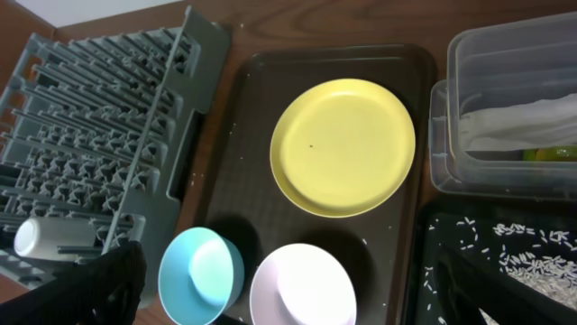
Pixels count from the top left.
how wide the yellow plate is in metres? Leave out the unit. 0.184
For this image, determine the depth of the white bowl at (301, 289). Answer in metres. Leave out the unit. 0.351
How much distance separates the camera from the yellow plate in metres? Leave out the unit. 0.386
